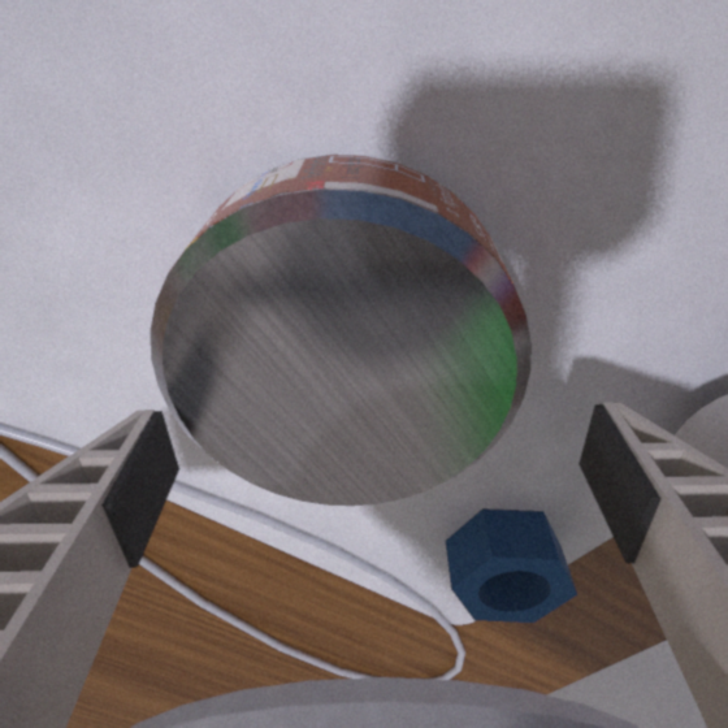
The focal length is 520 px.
Roughly how far is the nut at (502, 551) from the can at (342, 333) in the actual scene? -> 4.2 inches
How far into the scene is the can at (342, 333), counting from the camera? -> 4.2 inches
Report the depth value at the nut at (502, 551). -> 6.8 inches
How far is the spot at (155, 277) from me, looking through this camera? -> 5.5 inches
Could you estimate how far the spot at (425, 342) is from the camera? -> 4.2 inches
Is it more than 3 inches from the camera to the spot at (521, 583)? Reply YES or NO. -> YES
the spot at (428, 493) vs the spot at (614, 285), which is further away -> the spot at (428, 493)
